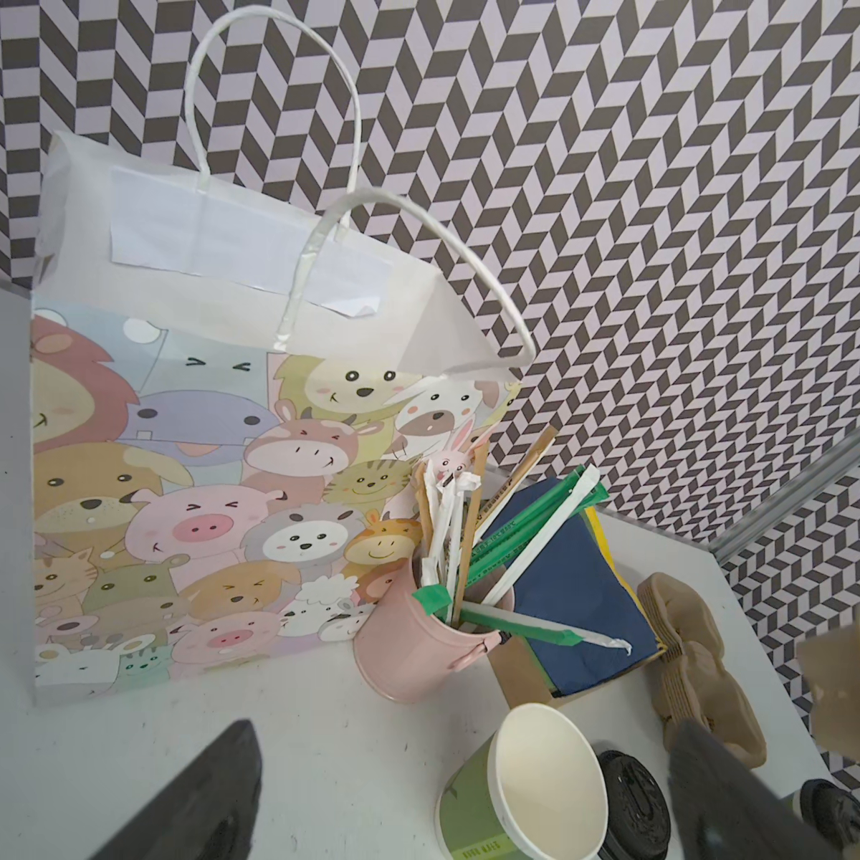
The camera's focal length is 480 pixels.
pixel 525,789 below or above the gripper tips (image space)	below
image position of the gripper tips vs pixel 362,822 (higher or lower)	higher
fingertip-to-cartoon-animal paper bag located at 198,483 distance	16.8 centimeters
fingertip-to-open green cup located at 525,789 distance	30.5 centimeters
